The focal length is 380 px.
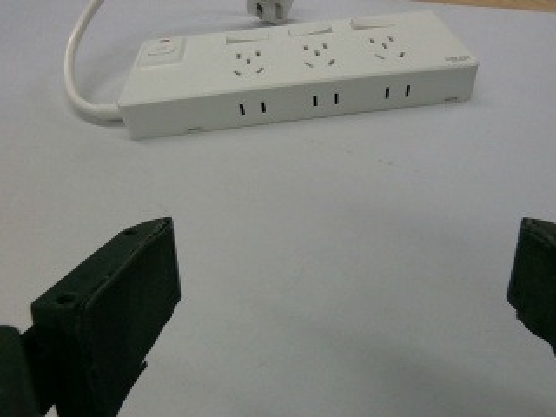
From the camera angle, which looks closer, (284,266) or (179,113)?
(284,266)

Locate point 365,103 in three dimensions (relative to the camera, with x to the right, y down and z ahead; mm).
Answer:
(54, -64, 227)

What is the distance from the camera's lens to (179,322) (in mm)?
149

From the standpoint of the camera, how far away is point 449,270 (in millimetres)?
149

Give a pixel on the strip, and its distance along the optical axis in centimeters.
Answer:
[297, 72], 22.5 centimeters

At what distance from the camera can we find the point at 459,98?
0.744ft

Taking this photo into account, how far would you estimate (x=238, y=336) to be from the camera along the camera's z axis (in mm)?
142

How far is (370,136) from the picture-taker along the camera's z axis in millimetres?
214

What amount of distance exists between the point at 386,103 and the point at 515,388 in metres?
0.166

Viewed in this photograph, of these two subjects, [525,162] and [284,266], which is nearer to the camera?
[284,266]

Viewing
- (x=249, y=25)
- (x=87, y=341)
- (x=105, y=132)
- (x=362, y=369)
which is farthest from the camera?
(x=249, y=25)

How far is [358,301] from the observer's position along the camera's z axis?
145 mm

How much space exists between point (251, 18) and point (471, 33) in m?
0.196

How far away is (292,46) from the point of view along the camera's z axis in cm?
24.8

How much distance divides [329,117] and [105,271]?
0.186 m

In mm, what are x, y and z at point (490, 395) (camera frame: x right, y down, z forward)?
(69, 60, 116)

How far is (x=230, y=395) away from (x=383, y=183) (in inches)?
4.65

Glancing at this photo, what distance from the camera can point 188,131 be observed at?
234mm
